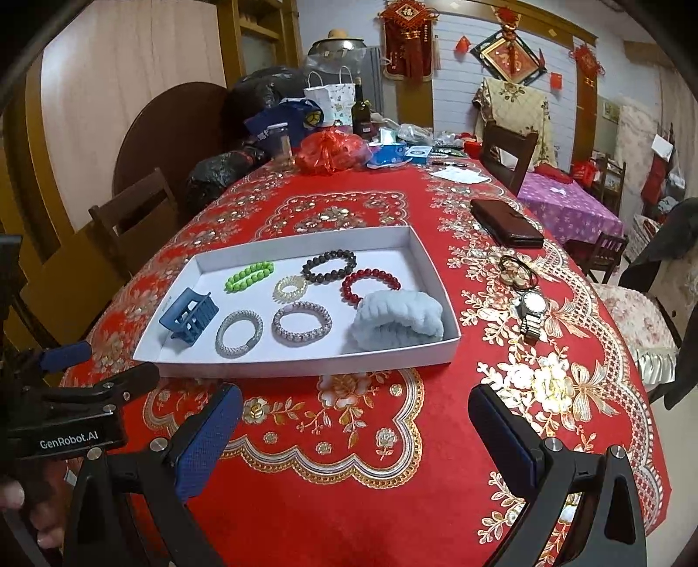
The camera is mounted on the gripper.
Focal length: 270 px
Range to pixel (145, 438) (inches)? About 7.4 in
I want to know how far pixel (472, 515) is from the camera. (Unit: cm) About 13.3 cm
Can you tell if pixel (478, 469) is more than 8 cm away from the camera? Yes
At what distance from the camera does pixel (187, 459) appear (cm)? About 6.1 cm
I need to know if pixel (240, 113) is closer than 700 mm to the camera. No
